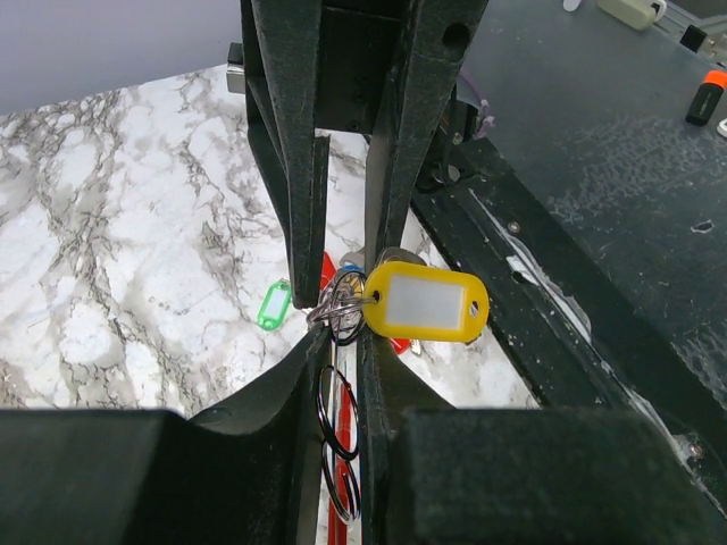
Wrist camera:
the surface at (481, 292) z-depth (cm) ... 14
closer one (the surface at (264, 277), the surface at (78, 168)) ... surface at (264, 277)
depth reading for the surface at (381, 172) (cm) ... 13
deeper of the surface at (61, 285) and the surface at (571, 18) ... surface at (571, 18)
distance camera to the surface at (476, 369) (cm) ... 37
